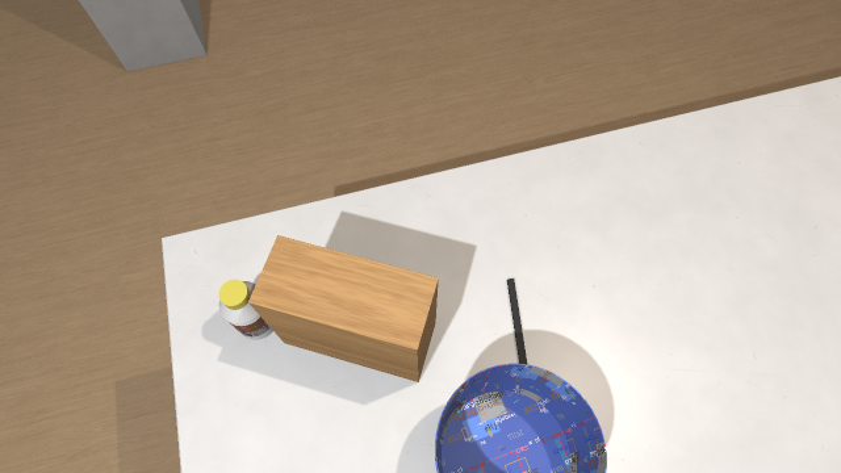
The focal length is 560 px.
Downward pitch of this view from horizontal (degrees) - 65°
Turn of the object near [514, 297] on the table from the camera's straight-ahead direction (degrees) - 4°
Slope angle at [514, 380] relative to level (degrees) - 85°
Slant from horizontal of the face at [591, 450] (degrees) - 87°
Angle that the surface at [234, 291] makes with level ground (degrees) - 0°
